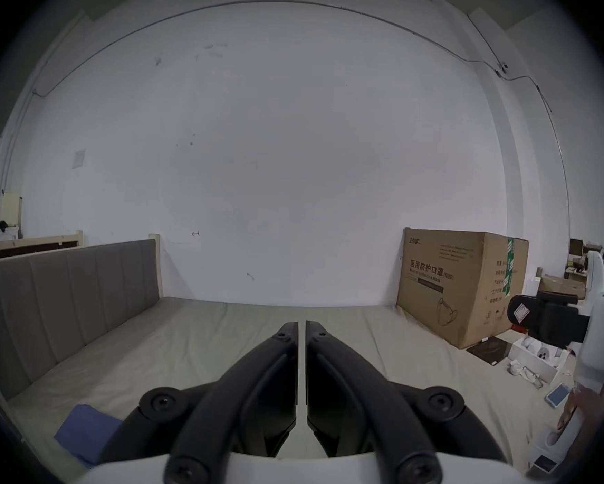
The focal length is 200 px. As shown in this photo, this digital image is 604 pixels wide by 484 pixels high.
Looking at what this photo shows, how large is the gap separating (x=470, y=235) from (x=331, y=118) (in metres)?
1.00

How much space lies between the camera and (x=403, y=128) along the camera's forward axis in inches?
43.22

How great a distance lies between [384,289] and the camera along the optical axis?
3.847 feet

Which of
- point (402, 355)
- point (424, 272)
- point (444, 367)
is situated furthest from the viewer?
point (424, 272)

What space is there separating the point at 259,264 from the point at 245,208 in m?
0.32

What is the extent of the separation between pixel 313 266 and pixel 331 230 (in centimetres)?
22.6

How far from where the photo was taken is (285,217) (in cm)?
107.7

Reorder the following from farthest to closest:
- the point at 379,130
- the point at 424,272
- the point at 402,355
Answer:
1. the point at 379,130
2. the point at 424,272
3. the point at 402,355

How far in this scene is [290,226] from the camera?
1.08m

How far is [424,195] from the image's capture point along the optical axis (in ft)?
3.78

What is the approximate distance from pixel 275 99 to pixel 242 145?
374mm

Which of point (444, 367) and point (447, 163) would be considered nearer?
point (444, 367)

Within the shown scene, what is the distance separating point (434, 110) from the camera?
109.9 centimetres

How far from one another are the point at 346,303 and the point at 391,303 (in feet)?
1.08

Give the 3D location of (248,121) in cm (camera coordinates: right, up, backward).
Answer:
(-31.7, 72.0, -100.7)

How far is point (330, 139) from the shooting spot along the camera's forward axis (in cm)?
106.5

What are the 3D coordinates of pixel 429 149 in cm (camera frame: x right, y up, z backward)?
(91.9, 66.7, -112.5)

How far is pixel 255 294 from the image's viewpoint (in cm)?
109.1

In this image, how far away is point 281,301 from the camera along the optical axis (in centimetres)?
110.8

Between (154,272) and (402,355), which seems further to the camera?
(154,272)

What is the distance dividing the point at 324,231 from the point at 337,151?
0.49 metres

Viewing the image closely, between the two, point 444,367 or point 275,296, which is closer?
point 444,367

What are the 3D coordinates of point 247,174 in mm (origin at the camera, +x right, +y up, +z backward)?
(-304, 377, -1036)
